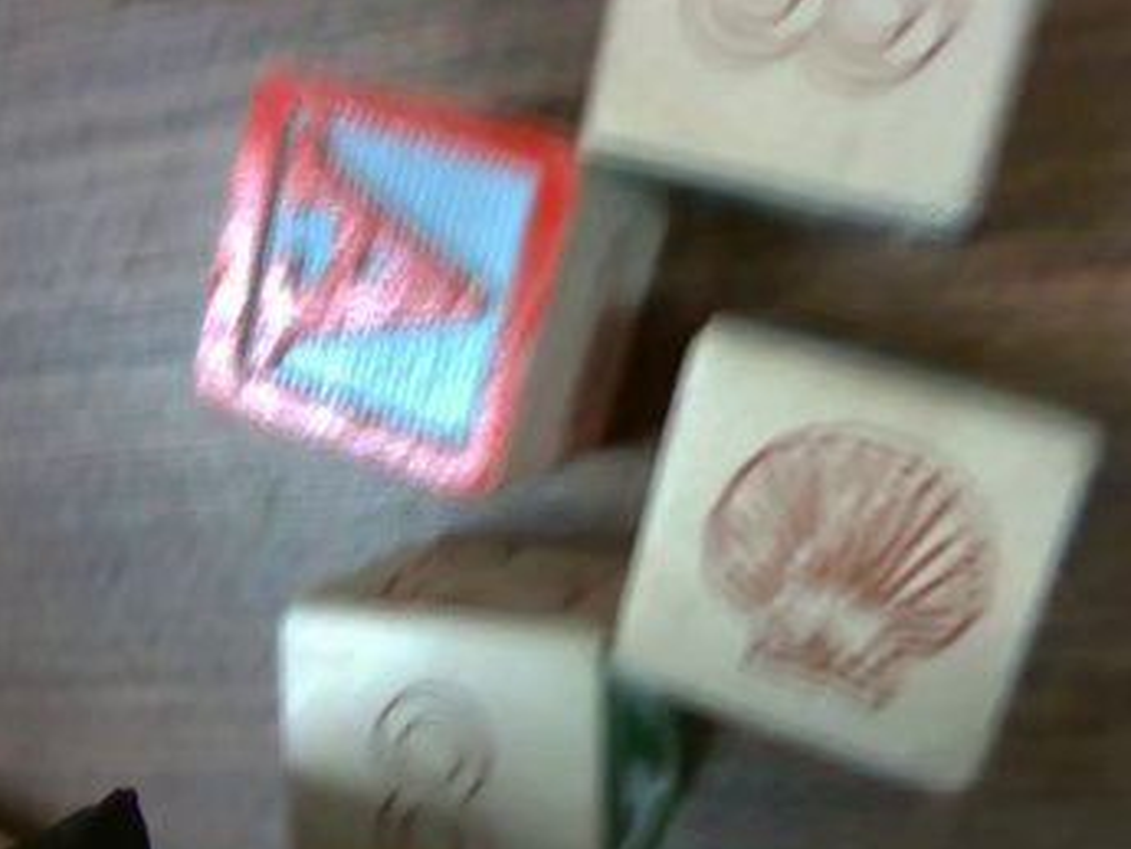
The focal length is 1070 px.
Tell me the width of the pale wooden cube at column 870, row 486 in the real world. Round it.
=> ~3 centimetres.
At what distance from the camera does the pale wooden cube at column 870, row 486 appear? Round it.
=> ~8 centimetres.
